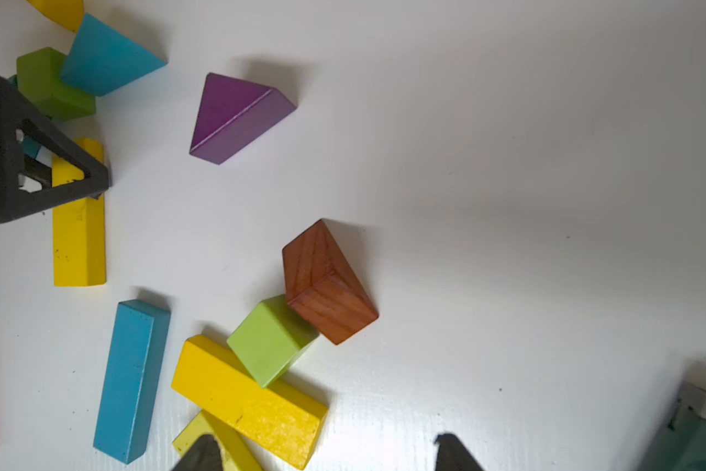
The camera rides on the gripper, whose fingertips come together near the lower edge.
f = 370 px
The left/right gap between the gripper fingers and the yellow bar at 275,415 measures 2.5 centimeters to the left.
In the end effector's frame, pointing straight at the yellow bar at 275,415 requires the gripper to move down.
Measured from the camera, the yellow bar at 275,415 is 19.8 centimeters away.
